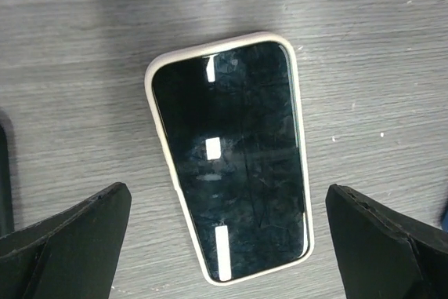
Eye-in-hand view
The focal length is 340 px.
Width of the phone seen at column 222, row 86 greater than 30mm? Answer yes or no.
yes
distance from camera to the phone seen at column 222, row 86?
168mm
